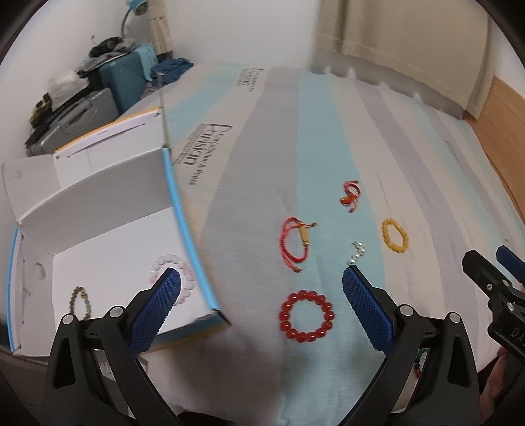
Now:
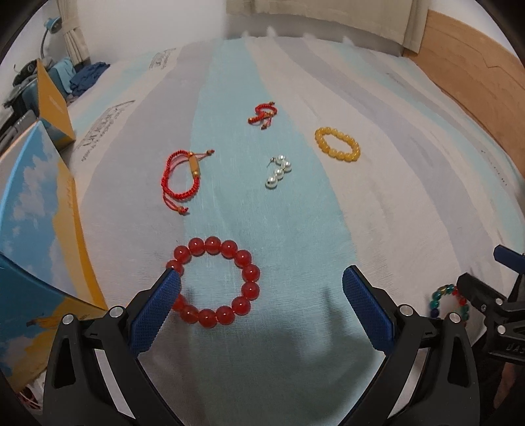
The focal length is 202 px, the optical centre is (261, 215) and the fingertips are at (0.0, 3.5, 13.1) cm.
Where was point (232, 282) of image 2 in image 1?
[318, 319]
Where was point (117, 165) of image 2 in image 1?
[235, 207]
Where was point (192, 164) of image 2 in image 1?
[303, 234]
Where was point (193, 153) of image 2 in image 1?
[303, 223]
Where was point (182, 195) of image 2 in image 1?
[298, 259]
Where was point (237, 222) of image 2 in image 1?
[327, 283]
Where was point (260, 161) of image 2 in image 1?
[345, 241]
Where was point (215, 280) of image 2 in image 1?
[309, 316]
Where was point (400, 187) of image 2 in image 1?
[425, 276]
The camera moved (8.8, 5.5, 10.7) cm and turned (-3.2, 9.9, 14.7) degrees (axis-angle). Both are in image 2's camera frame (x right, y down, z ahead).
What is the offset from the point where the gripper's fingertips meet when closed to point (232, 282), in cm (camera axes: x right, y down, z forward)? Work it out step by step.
Match in image 1: (318, 319)
Lens distortion: too large to triangulate
Depth by eye ~ 14.5 cm
Right of the camera ~ -2.2 cm
Down from the camera ~ 5.1 cm
From the fingertips = (right, down, depth) - fingertips = (-2.2, 5.1, 14.5) - (0.0, 3.5, 13.1) = (-2.2, 1.6, 1.4) cm
If I closed now, would that point be between the fingertips? no
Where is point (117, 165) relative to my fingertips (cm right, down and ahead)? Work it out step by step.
Match in image 1: (235, 207)
Lens distortion: too large to triangulate
Depth by eye ~ 21.5 cm
Right of the camera ~ -19.3 cm
Down from the camera ~ -6.7 cm
From the fingertips = (right, down, depth) - fingertips = (-19.3, -6.7, 21.5) - (0.0, 3.5, 13.1) = (-19.3, -10.2, 8.4) cm
If I closed now, would that point be between the fingertips? no
